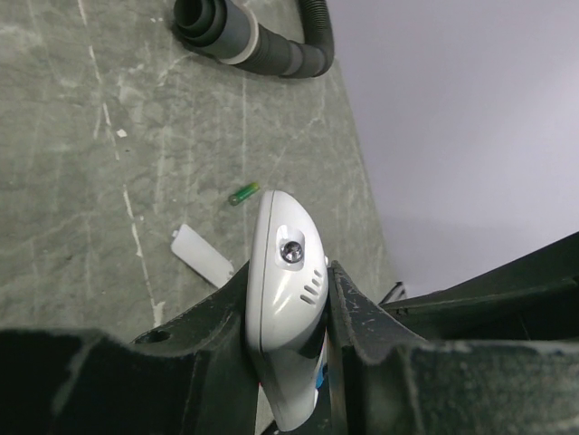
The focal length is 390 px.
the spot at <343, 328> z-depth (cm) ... 8.3
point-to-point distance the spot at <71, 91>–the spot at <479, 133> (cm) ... 68.6
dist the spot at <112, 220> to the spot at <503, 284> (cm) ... 23.2
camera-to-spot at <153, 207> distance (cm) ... 28.8
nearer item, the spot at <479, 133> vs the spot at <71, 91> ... spot at <71, 91>
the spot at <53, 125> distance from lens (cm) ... 23.8
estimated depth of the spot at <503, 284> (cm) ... 18.7
